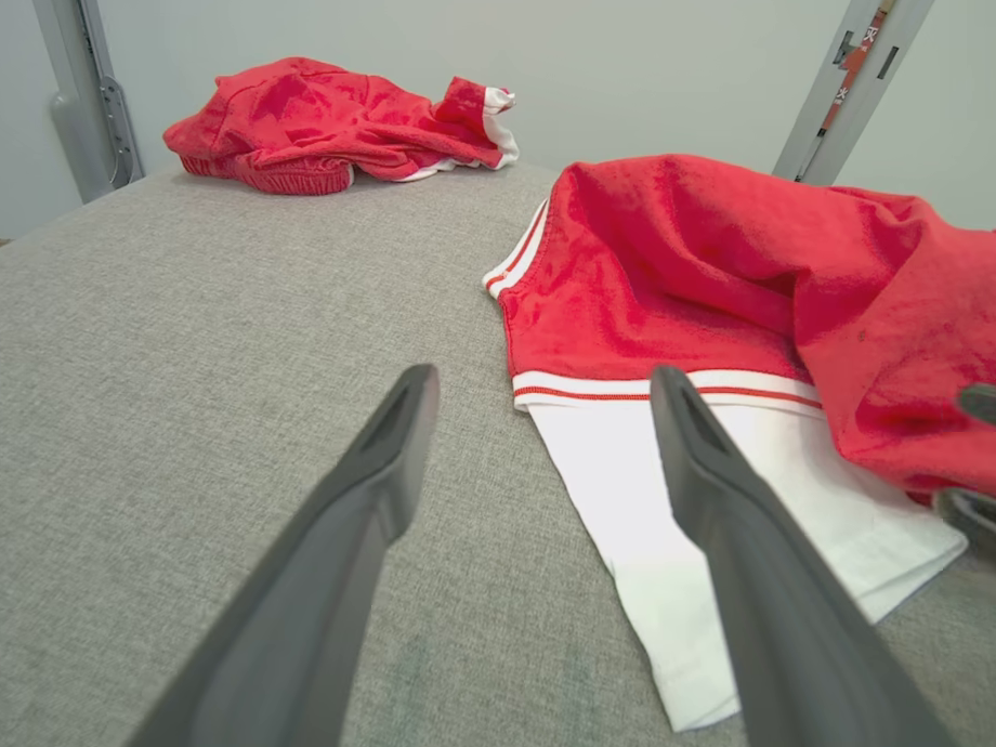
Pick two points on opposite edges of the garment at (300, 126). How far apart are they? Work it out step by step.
True span ≈ 21.4 cm
Endpoints: (172, 126), (501, 126)
Span in pixels = 501 - 172 = 329 px
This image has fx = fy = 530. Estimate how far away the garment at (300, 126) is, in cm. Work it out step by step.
Distance from the camera = focal length * true span / span in pixels = 530 * 21.4 / 329 = 34.5 cm
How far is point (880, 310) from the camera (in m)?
0.206
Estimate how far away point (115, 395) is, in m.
0.199
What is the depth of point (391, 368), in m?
0.228
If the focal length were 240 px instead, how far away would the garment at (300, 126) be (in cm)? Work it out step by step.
Distance from the camera = focal length * true span / span in pixels = 240 * 21.4 / 329 = 15.6 cm
